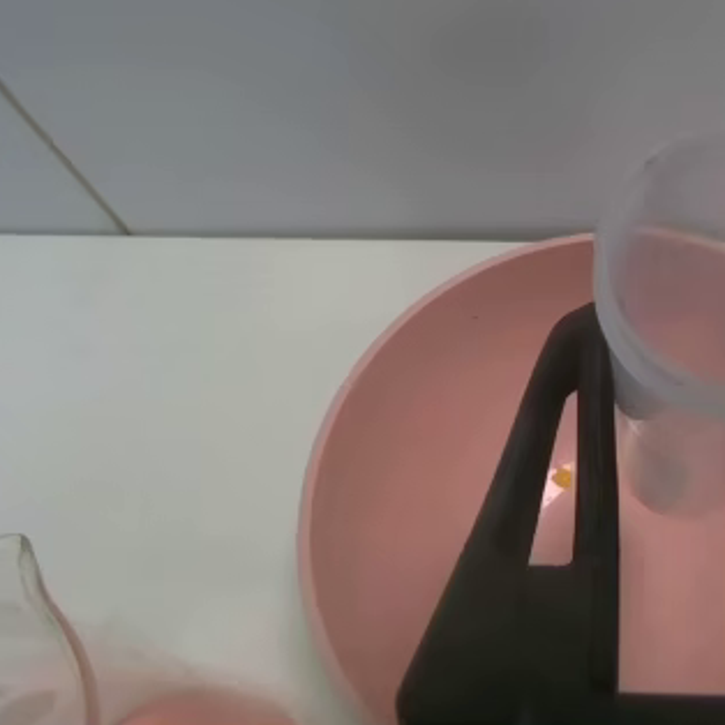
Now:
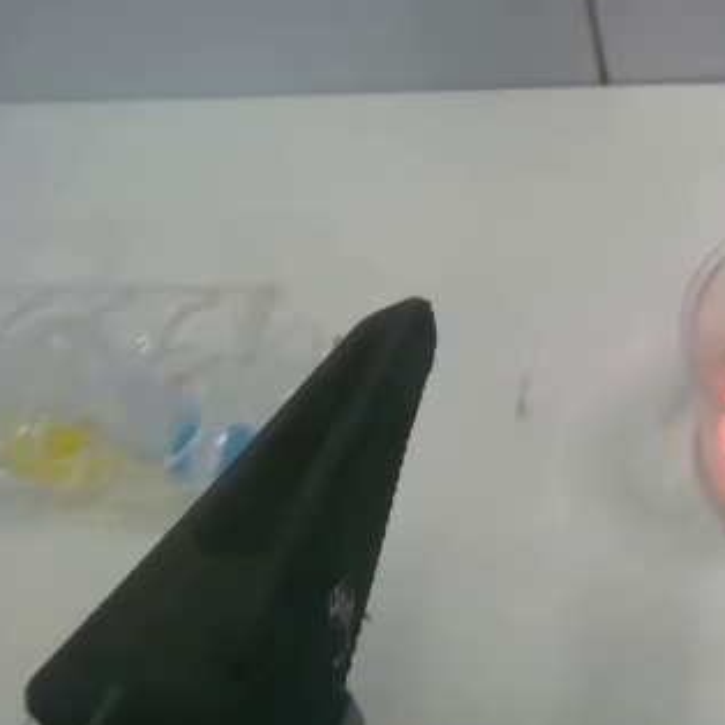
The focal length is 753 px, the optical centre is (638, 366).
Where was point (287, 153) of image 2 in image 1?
out of view
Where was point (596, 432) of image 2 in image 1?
out of view
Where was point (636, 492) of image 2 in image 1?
out of view
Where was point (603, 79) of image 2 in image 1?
[122, 229]
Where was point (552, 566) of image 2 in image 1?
out of view
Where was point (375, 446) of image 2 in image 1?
on the gripper
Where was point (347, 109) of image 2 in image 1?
out of view
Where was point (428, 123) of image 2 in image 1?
out of view
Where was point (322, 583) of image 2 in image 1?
on the gripper
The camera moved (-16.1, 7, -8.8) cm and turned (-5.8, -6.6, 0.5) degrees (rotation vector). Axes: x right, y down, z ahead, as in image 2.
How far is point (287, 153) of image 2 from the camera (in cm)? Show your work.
In image 1: out of view, so can't triangulate
Estimated depth ≈ 42.6 cm
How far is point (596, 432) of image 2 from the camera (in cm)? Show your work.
In image 1: out of view, so can't triangulate
Estimated depth ≈ 32.5 cm
